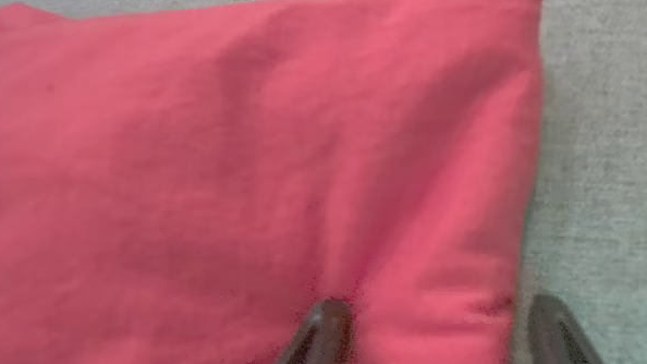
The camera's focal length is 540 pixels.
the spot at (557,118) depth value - 111mm
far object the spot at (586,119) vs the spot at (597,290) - the spot at (586,119)
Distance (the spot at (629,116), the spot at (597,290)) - 41mm
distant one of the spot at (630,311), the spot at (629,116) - the spot at (629,116)
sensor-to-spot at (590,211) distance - 95mm
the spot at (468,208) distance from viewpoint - 94mm
